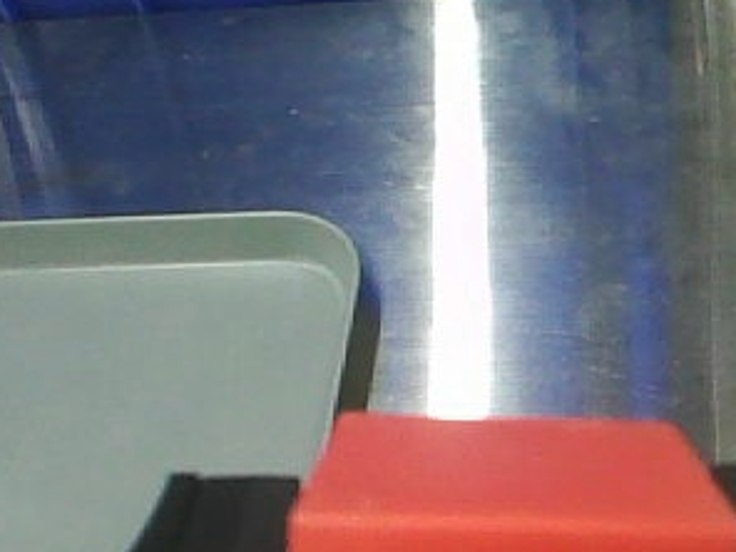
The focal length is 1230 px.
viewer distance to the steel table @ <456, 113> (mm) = 468
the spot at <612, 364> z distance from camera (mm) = 374
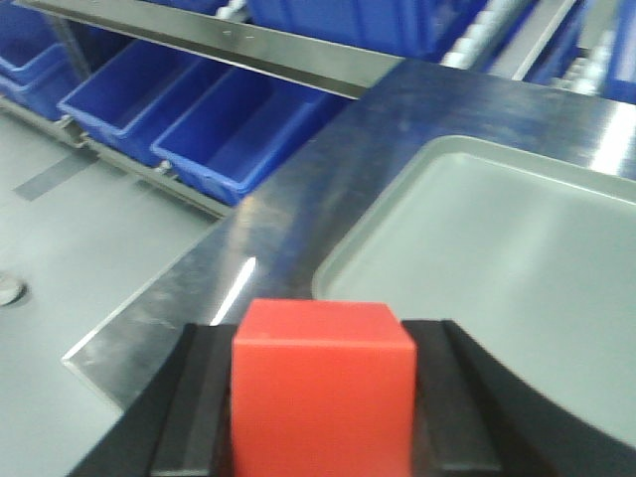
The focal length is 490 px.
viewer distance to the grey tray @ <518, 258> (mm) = 380
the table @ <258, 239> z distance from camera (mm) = 442
